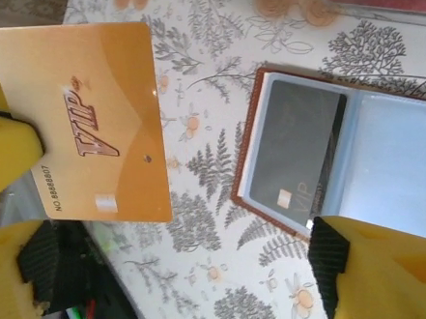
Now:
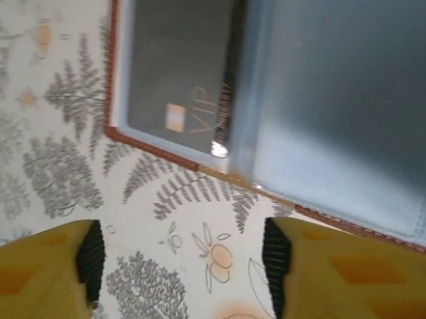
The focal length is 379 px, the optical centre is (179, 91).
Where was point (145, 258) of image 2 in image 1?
[248, 292]
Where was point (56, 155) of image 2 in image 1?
[189, 207]
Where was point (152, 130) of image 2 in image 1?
[266, 204]
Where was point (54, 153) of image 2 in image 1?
[187, 205]
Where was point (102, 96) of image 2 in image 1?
[232, 173]
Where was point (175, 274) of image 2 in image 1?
[269, 307]
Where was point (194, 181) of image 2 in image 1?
[291, 243]
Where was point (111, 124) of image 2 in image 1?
[238, 194]
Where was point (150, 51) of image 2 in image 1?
[272, 154]
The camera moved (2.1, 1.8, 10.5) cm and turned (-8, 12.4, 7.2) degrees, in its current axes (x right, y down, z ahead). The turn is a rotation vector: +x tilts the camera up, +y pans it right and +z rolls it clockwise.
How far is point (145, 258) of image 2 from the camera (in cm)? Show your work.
Match in image 1: (248, 292)
Lens distortion: small
With the camera's turn undone = (248, 292) rotated by (8, -12.4, -7.2) degrees = (183, 221)
Shift in x = 183 − 145 = 38 px
Pixels from centre = 183 − 179 = 4 px
Depth = (focal length × move right − pixels from centre × move ahead) / shift = (379 × 2.1 − 4 × 10.5) / 38 = (795.9 − 42) / 38 = 753.9 / 38 = 19.8 cm
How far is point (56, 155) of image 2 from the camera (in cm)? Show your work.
Match in image 1: (189, 207)
Lens distortion: small
With the camera's turn undone = (189, 207) rotated by (8, -12.4, -7.2) degrees = (118, 155)
Shift in x = 118 − 56 = 62 px
Pixels from centre = 118 − 179 = -61 px
Depth = (focal length × move right − pixels from centre × move ahead) / shift = (379 × 2.1 − (-61) × 10.5) / 62 = (795.9 − (-640.5)) / 62 = 1436.4 / 62 = 23.2 cm
